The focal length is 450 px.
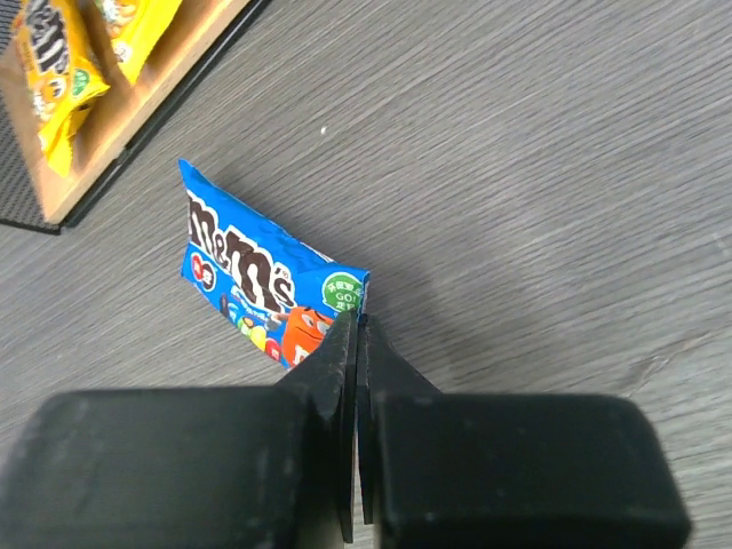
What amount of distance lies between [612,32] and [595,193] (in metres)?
0.060

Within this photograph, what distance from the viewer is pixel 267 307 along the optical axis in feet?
0.570

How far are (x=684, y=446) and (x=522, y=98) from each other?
13.2 centimetres

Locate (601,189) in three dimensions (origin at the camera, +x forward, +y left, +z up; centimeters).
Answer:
(15.7, -8.2, 3.0)

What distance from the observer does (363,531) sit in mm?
83

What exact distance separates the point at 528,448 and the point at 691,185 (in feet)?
0.504

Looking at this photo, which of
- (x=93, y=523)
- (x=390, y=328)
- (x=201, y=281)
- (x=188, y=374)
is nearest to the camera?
(x=93, y=523)

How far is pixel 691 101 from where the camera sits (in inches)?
5.83

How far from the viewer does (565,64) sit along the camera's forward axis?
167mm

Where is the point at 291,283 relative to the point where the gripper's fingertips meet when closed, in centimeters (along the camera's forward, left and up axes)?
(1.0, 2.4, 1.5)

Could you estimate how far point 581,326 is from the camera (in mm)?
155

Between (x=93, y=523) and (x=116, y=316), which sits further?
(x=116, y=316)

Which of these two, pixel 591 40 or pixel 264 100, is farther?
pixel 264 100

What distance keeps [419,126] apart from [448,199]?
3.6cm

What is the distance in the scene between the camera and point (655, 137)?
0.151 metres

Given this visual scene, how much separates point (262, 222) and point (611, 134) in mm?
131

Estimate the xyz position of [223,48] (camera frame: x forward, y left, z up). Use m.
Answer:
(0.241, 0.078, 0.122)

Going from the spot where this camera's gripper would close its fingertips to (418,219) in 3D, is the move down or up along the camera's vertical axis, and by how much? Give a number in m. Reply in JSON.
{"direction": "up", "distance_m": 0.041}

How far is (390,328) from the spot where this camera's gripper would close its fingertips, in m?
0.038

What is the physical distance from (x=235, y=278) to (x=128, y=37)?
147 millimetres

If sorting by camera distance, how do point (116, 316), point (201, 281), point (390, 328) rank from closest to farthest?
point (390, 328) → point (201, 281) → point (116, 316)

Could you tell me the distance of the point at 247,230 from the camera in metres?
0.174

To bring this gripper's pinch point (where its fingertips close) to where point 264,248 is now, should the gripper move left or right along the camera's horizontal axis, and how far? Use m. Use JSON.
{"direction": "left", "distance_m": 0.036}

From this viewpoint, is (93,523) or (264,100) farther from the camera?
(264,100)

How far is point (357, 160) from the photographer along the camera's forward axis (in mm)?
201

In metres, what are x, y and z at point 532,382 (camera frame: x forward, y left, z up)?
(0.159, -0.059, -0.039)

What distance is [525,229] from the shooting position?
0.166 m
